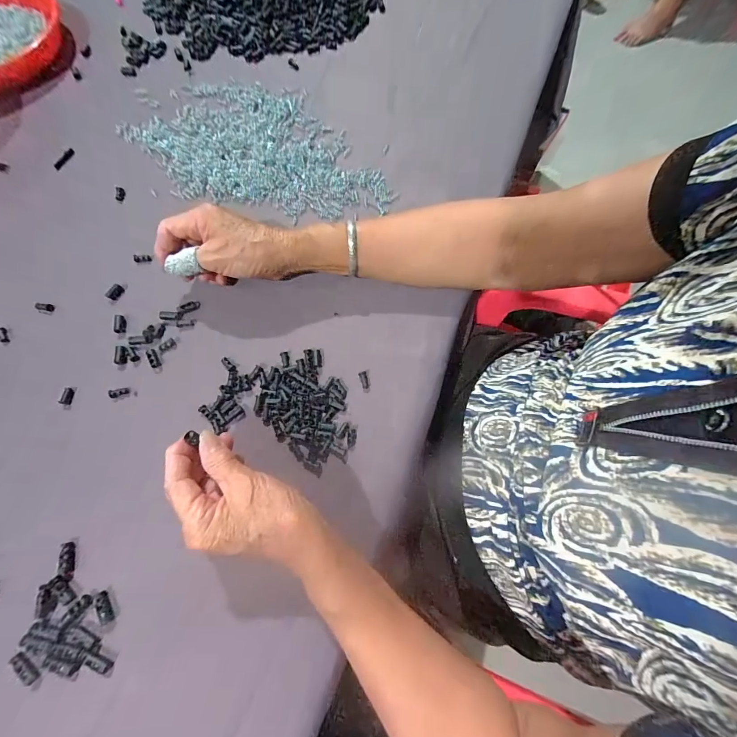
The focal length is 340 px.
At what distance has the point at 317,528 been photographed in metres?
0.236

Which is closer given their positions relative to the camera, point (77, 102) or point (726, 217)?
point (726, 217)

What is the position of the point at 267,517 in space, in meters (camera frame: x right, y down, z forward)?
(-0.071, 0.104, 0.232)

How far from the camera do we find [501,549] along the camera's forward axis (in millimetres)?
284

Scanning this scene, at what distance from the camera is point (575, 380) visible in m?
0.272

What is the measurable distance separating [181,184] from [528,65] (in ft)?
2.837

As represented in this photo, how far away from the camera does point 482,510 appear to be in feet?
1.006

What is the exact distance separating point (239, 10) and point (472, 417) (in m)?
0.698

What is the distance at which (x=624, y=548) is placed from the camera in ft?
0.606

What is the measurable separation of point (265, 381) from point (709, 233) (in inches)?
13.60

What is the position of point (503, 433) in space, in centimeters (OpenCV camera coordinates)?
(12.3, 6.0, 30.9)

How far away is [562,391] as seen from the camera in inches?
11.27

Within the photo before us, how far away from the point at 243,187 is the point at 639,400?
45.3cm

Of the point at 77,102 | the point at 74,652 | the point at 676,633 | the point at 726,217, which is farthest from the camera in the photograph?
the point at 77,102

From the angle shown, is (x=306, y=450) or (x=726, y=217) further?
(x=306, y=450)

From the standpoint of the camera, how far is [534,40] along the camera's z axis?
0.768 metres

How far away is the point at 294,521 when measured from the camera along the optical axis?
232 mm

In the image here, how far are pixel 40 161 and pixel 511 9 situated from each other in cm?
84.3

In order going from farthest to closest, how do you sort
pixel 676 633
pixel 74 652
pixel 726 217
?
pixel 74 652
pixel 726 217
pixel 676 633

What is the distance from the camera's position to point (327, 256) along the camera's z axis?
0.334 m

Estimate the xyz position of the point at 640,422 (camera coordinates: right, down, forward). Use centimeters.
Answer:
(16.3, 3.3, 20.5)

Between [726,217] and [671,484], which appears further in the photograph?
[726,217]

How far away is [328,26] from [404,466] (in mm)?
645
